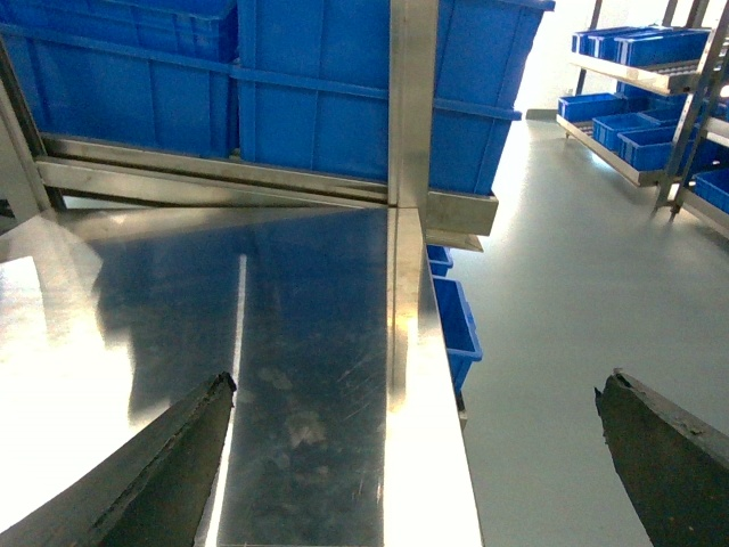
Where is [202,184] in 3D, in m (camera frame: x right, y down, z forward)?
(-0.281, -0.166, 0.761)

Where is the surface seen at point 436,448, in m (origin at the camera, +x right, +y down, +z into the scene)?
(0.049, 0.123, 0.342)

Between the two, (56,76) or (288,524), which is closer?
(288,524)

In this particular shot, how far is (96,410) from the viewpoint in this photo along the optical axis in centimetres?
37.0

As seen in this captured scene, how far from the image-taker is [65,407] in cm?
37.3

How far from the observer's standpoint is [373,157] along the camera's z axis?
80.0 centimetres

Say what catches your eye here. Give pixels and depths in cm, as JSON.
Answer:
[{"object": "steel desk", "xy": [308, 342], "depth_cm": 45.5}]

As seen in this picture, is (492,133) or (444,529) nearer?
(444,529)

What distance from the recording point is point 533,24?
67.5cm

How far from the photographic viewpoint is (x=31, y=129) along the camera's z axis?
723 millimetres

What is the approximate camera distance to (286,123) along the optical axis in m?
0.773

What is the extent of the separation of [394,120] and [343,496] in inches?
21.29

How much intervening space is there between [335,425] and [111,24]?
0.771 m

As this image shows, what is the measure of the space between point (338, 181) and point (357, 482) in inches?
22.46

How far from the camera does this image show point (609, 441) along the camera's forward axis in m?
0.103

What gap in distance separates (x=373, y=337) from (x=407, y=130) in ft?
1.206

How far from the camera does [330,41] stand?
0.704m

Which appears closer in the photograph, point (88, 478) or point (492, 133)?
point (88, 478)
